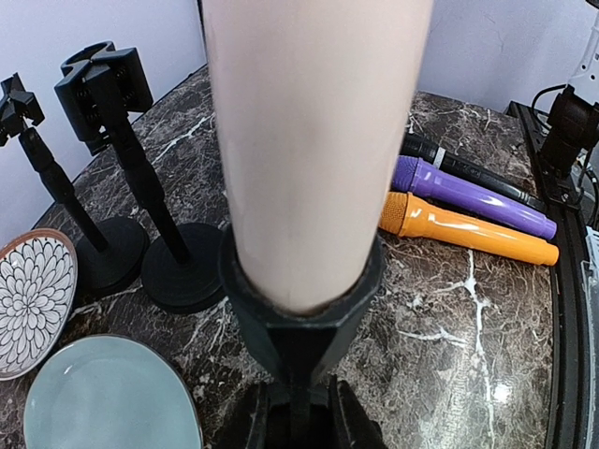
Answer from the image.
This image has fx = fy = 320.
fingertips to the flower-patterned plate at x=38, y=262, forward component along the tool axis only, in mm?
Approximately 221 mm.

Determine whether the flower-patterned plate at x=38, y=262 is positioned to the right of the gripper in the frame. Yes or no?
No.

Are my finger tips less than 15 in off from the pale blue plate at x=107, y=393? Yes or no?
Yes.

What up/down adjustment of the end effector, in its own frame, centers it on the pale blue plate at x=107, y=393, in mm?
In the gripper's own frame, the vertical correction needed to align with the pale blue plate at x=107, y=393 is 154 mm down.

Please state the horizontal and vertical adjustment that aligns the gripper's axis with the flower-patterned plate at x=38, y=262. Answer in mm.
Go 341 mm to the left and 93 mm down.

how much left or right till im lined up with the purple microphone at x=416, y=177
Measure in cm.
Close to 14.0 cm to the right.

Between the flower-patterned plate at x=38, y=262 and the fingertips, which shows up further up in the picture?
The flower-patterned plate at x=38, y=262 is further up in the picture.

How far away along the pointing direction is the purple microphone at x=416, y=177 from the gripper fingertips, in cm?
28.0 cm along the approach axis.

